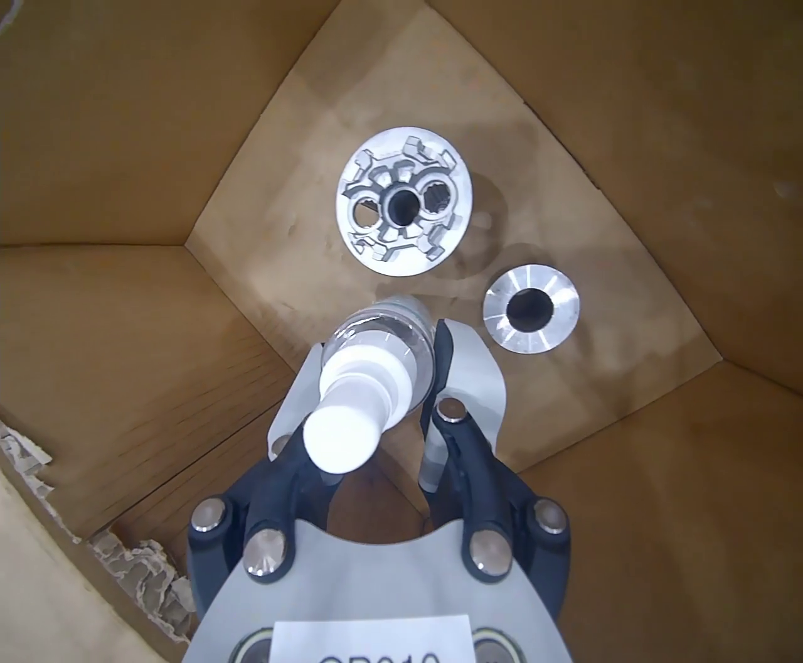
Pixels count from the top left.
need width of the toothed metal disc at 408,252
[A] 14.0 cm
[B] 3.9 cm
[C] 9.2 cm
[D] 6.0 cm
D
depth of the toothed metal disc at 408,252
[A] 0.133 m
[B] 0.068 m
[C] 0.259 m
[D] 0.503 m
A
